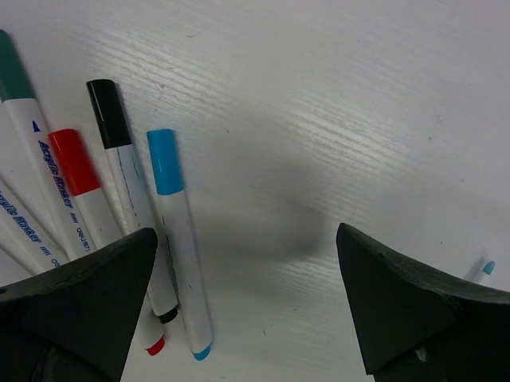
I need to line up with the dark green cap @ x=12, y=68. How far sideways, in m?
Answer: Close to 0.102 m left.
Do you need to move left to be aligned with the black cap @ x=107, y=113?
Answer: yes
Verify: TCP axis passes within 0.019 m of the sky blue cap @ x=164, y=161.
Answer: no
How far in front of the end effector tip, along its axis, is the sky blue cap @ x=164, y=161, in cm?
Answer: Around 2.6 cm forward.
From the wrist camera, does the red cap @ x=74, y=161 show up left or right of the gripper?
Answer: That's left.
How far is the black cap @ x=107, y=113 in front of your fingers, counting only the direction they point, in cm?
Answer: 3.9 cm or so.
